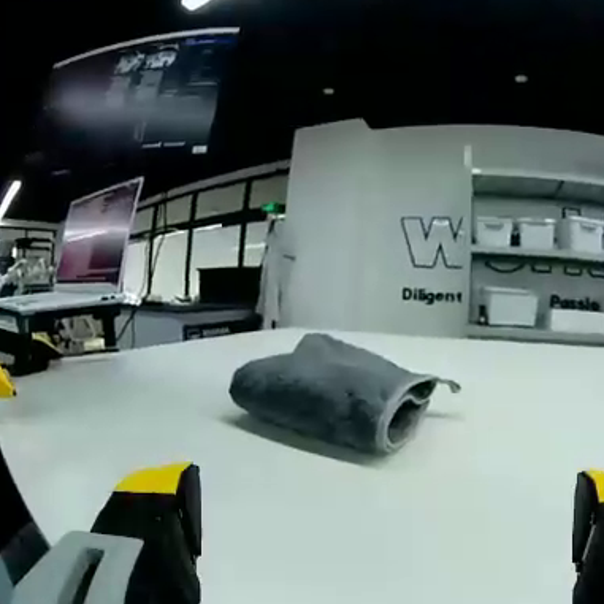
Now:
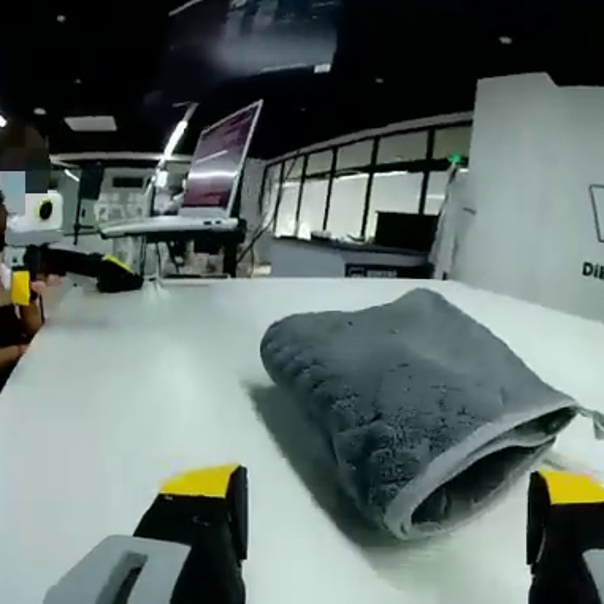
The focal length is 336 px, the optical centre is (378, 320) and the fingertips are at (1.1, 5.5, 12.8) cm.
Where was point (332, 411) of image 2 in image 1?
[323, 401]
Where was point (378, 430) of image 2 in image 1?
[355, 398]
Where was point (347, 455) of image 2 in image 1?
[342, 420]
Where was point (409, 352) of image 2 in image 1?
[343, 366]
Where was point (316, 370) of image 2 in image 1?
[298, 385]
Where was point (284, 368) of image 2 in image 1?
[272, 392]
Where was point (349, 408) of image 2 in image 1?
[333, 397]
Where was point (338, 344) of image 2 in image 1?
[298, 370]
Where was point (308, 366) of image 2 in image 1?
[291, 385]
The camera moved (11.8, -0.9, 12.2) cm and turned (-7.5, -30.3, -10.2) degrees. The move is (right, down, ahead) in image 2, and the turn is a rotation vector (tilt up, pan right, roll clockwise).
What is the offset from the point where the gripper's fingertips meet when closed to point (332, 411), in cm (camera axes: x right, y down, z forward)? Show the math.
Same point in image 1: (323, 401)
Lens distortion: small
Corrected for the turn = (323, 401) rotated by (7.5, 30.3, 10.2) degrees = (495, 363)
Shift in x = 495 − 332 = 163 px
Pixels from centre = 495 − 378 = 117 px
Depth = (focal length × move right − pixels from centre × move ahead) / shift = (336 × 11.8 − 117 × 12.2) / 163 = (3964.8 − 1427.4) / 163 = 2537.4 / 163 = 15.6 cm
Right of the camera = (x − centre x) × depth / focal length = (332 − 378) × 15.6 / 336 = -2.1 cm
Down from the camera = (y − centre y) × depth / focal length = (411 − 320) × 15.6 / 336 = 4.2 cm
Offset = (right, down, depth) − fingertips = (-2.1, 4.2, 15.6) − (1.1, 5.5, 12.8) = (-3.2, -1.3, 2.8) cm
Would the fingertips close on that exact spot? no
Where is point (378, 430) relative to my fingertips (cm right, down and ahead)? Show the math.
Same point in image 1: (355, 398)
Lens distortion: small
Corrected for the turn = (355, 398) rotated by (7.5, 30.3, 10.2) degrees = (531, 369)
Shift in x = 531 − 378 = 153 px
Pixels from centre = 531 − 378 = 153 px
Depth = (focal length × move right − pixels from centre × move ahead) / shift = (336 × 11.8 − 153 × 12.2) / 153 = (3964.8 − 1866.6) / 153 = 2098.2 / 153 = 13.7 cm
Right of the camera ≈ 0.0 cm
Down from the camera ≈ 4.7 cm
Offset = (right, down, depth) − fingertips = (0.0, 4.7, 13.7) − (1.1, 5.5, 12.8) = (-1.1, -0.8, 0.9) cm
Would the fingertips close on that exact spot? maybe
